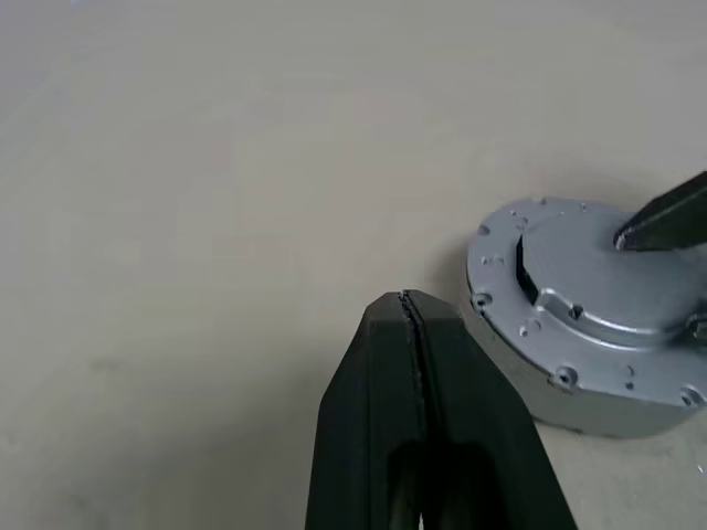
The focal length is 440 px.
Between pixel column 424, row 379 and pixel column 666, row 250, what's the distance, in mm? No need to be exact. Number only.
129
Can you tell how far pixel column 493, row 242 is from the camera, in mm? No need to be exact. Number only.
157
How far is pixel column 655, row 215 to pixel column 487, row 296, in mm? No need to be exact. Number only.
62
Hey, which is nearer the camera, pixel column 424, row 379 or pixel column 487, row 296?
pixel column 424, row 379
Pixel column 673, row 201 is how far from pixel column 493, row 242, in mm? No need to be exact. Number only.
58
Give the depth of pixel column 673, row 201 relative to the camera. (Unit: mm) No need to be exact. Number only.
141
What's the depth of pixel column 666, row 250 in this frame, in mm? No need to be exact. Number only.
147
